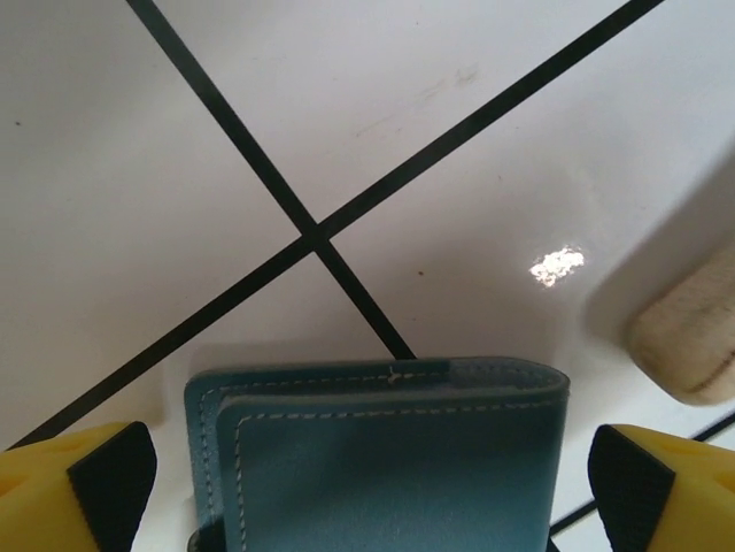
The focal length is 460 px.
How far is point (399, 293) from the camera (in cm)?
10.0
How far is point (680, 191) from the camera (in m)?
0.098
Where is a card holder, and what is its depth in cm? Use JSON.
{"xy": [409, 454], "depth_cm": 9.1}
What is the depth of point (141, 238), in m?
0.092
